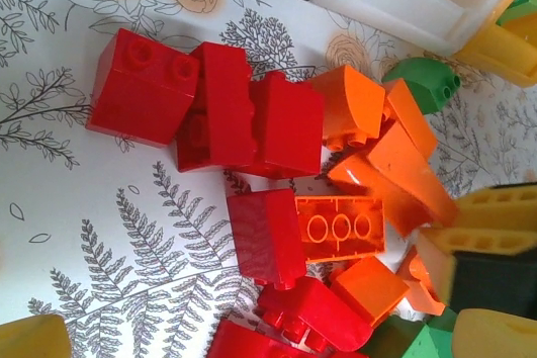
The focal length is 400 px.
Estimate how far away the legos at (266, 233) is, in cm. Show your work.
Physical span ≈ 4.1 cm
Opposite edges: (259, 191), (275, 286)
Span in pixels = √((275 − 259)² + (286 − 191)²) = 96 px
Depth = focal length × physical span ÷ span in pixels = 400 × 4.1 ÷ 96 = 17.1 cm
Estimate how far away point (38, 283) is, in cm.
14.1
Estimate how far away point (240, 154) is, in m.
0.156
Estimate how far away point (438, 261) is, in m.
0.202
